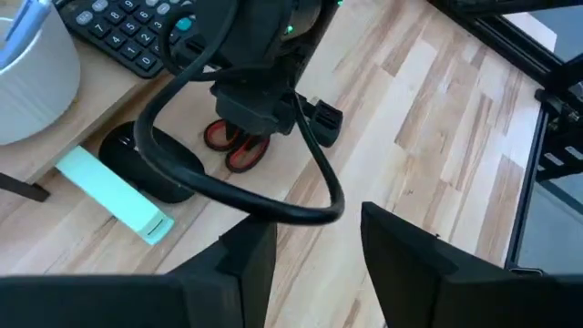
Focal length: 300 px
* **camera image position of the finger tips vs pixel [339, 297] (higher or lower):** higher
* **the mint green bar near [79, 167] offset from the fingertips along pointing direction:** 177 millimetres
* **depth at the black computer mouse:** 322 millimetres
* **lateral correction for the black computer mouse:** left: 201 millimetres
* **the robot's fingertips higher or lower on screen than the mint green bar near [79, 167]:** lower
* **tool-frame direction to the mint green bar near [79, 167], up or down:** down
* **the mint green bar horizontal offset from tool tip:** left: 225 millimetres
